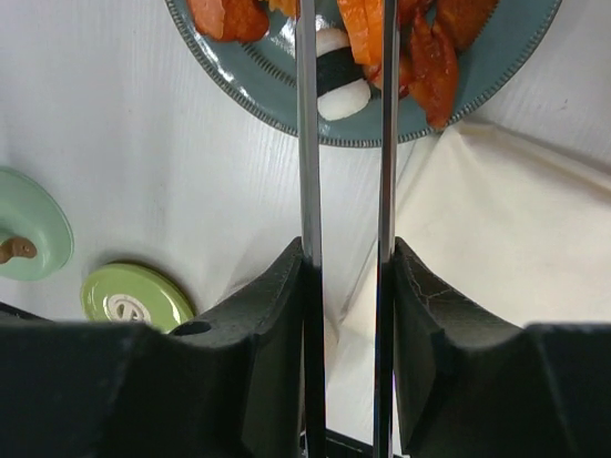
Would swinging the camera right bring the lime-green lid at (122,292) closer to the middle of the image?
No
Should a gripper that must stay clear of the brown handle avoid moving left from the lime-green lid, as seen by the camera?
Yes
Hand placement for shoving the brown handle toward the gripper: right or left side of it, from the camera's view?
Left
